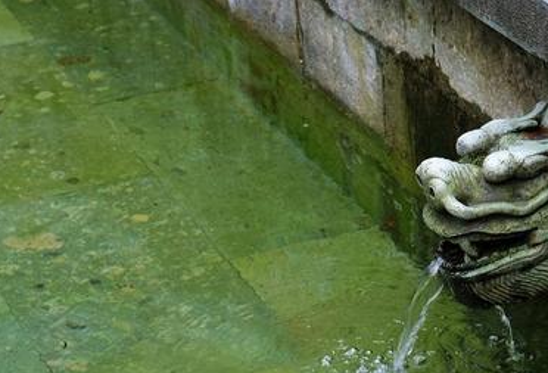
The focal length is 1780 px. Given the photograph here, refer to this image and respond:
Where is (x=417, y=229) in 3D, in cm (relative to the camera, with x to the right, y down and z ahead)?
(52, 15, 637)

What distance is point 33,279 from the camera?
6.25 meters

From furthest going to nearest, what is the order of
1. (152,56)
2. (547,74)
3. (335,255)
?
(152,56)
(335,255)
(547,74)

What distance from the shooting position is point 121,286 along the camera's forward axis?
6.18 m

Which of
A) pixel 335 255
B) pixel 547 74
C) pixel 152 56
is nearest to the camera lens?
pixel 547 74

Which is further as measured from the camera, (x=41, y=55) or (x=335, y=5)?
(x=41, y=55)

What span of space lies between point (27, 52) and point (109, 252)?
76.8 inches

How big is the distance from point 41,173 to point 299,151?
101 cm

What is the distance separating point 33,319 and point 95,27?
8.44 feet

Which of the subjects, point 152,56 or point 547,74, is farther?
point 152,56

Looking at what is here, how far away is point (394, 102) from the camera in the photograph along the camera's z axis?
21.4ft

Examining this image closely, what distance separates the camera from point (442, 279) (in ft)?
17.1

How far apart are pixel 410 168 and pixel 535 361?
117 cm

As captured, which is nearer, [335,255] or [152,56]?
[335,255]

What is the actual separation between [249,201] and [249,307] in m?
0.77

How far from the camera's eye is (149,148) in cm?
715

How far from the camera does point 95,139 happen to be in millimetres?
7253

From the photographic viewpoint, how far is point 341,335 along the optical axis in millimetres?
5813

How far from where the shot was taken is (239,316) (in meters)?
5.98

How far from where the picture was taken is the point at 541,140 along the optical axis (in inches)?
196

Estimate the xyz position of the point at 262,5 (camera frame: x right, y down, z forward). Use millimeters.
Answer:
(-47, -769, 7550)

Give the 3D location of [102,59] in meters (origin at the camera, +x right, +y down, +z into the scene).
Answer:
(-0.76, -0.56, 7.96)

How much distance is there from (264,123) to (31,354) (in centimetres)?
183
